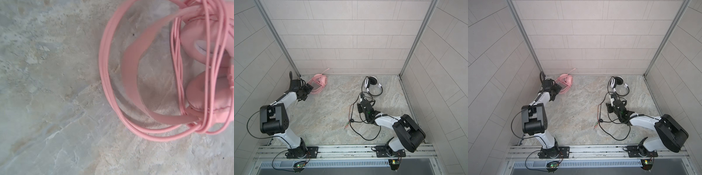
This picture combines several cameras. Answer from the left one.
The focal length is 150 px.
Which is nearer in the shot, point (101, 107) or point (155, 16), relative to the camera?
point (101, 107)

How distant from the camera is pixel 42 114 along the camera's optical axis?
156 mm

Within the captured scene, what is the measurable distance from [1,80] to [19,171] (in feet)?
0.260

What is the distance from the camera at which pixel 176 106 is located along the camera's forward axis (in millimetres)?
234

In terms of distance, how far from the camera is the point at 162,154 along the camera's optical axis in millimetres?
220

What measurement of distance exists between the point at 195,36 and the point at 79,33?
145 millimetres

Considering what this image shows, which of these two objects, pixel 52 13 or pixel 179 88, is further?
pixel 179 88

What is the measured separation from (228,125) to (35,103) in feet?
1.265

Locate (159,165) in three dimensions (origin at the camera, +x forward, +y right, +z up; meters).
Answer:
(0.217, 0.068, -0.118)

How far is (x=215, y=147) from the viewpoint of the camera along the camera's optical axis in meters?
0.285

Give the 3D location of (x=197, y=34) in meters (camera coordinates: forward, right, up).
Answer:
(0.180, 0.105, 0.064)

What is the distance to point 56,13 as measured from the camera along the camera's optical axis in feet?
0.540

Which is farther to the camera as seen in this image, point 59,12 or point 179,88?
point 179,88

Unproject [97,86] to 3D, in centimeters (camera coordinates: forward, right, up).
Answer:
(17.9, -2.1, 0.0)

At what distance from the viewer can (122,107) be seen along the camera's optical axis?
0.192 meters

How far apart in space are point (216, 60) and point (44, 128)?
0.658 ft

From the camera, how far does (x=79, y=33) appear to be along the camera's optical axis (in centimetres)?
17.3

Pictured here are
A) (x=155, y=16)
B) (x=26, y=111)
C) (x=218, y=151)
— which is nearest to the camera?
(x=26, y=111)

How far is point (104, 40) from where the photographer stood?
170 mm

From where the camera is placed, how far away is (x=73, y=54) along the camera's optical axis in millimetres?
170

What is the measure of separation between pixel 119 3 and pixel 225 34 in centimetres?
13.0

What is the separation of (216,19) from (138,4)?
0.333ft

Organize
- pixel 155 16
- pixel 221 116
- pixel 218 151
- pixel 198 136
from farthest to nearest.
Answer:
pixel 218 151 > pixel 198 136 > pixel 155 16 > pixel 221 116
